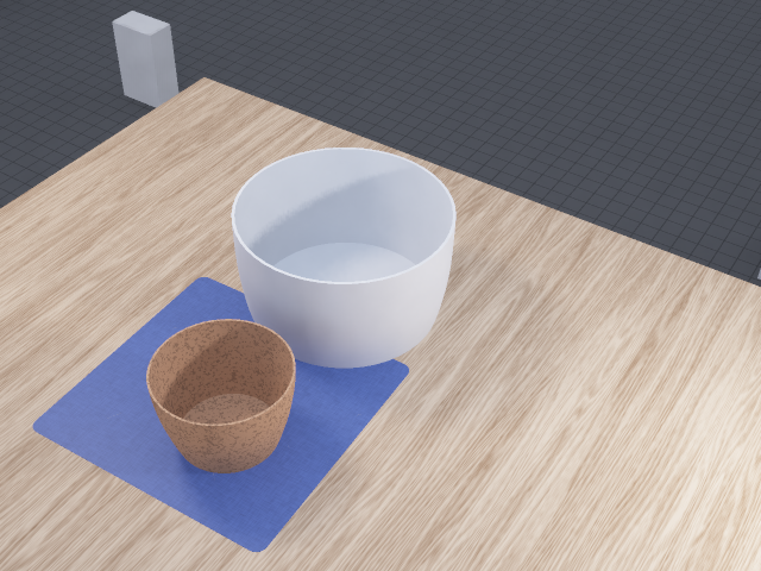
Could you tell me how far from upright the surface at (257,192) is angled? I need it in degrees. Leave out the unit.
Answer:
1
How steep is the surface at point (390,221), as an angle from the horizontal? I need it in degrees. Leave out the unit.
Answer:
82
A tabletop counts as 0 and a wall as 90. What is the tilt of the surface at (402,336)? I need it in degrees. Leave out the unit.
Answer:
81
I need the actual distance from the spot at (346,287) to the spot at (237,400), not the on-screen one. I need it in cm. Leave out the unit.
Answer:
18
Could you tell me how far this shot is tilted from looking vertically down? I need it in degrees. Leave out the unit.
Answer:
49
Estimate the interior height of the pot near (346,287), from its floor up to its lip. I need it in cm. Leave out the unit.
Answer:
13
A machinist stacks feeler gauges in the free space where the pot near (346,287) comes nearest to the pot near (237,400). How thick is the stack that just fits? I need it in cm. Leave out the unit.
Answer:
4
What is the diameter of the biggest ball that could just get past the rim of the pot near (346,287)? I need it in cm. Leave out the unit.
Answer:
24
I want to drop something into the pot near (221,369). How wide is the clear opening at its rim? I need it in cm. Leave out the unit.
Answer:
14
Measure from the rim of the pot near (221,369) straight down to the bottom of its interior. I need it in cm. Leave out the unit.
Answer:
9
